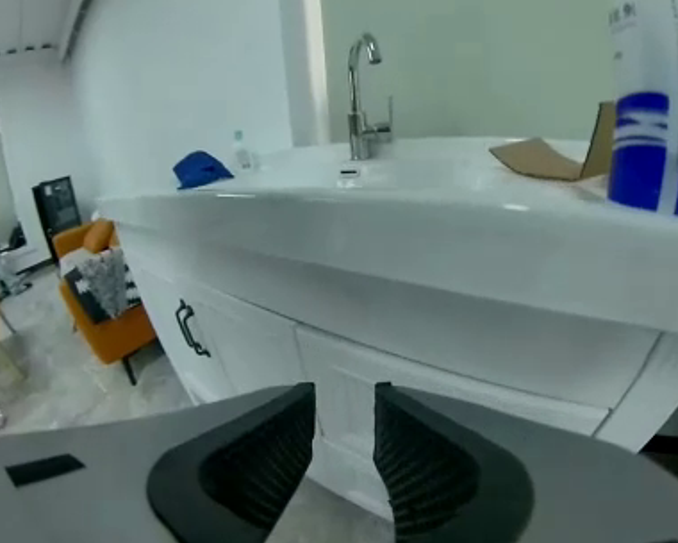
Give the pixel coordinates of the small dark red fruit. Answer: Not in view.
Find the dark handle. Give the pixel, then the depth in centimeters. Answer: (190, 329), 51.1 cm
Report the depth value at the white sink at pixel (484, 252). Answer in centimeters. Digits only. Answer: 11.4
